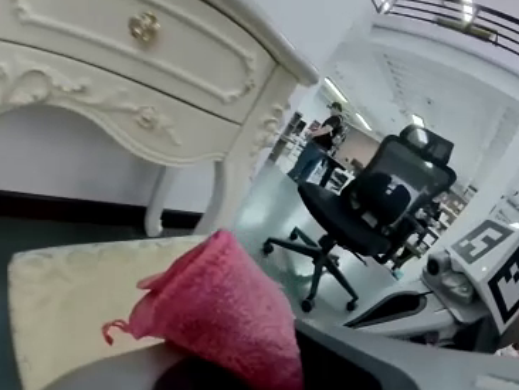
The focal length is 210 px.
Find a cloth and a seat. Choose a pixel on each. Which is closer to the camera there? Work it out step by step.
Cloth: pixel (214, 304), depth ≈ 8.1 cm
Seat: pixel (382, 197), depth ≈ 128.2 cm
Compare the depths: 8.1 < 128.2
Closer: cloth
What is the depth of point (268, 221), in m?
1.609
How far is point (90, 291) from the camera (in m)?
0.173
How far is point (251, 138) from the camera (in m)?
0.389
